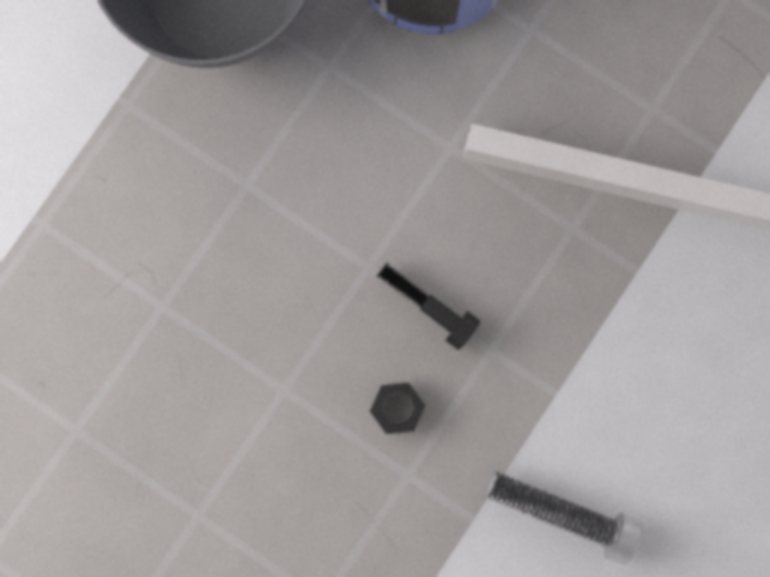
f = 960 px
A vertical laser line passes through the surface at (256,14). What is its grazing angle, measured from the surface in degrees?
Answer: 90
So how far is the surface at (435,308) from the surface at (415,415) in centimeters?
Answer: 4.2
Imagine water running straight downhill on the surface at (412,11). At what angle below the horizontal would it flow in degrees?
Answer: 90
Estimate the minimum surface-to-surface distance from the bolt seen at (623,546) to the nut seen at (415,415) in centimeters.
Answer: 3.5
